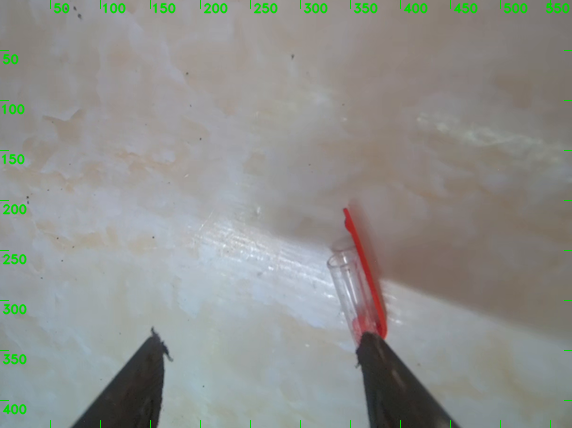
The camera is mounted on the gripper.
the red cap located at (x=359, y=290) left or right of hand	right
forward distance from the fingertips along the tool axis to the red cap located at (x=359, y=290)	2.6 centimetres
